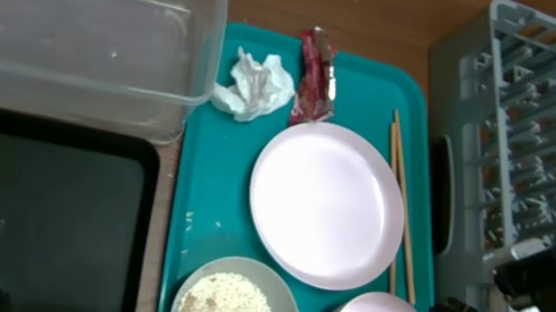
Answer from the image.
Q: Compute the depth of point (203, 60) in camera coordinates.
A: 0.417 metres
Q: Which is further into the scene, point (396, 94) or point (196, 65)?
A: Point (396, 94)
Q: What's the depth of point (301, 270) in this frame?
A: 0.458 metres
